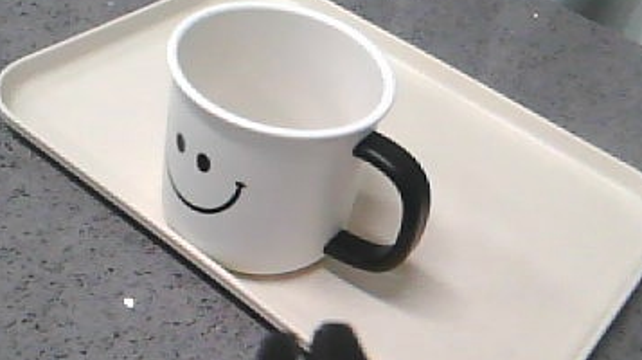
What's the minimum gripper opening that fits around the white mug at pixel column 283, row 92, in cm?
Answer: About 8.7cm, judging by the image.
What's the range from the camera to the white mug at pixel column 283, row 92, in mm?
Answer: 414mm or so.
